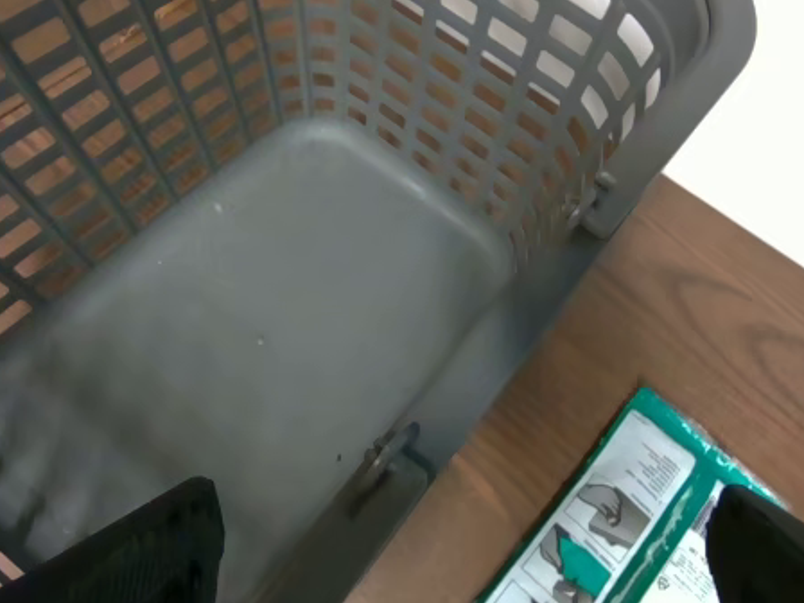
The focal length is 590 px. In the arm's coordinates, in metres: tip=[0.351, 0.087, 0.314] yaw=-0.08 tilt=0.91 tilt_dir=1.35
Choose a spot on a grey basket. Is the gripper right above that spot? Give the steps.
Grey basket: pixel (83, 94)
Where the gripper would land: (376, 568)
Error right in the image ≈ -0.185 m
Error up in the image ≈ 0.230 m
Image right, in the arm's axes = (cos(yaw), sin(yaw)) = (cos(-0.08), sin(-0.08)) = (0.997, -0.080)
Image up, in the arm's axes = (-sin(yaw), cos(yaw)) = (0.080, 0.997)
Move = error right × image right + error up × image up = -0.185 × (0.997, -0.080) + 0.230 × (0.080, 0.997) = (-0.166, 0.244) m
Target = tip + move = (0.351, 0.087) + (-0.166, 0.244) = (0.185, 0.331) m
Length of the move = √((-0.166)² + 0.244²) = 0.295 m
Lined up (within 0.02 m)? 0.295 ≥ 0.02, so no
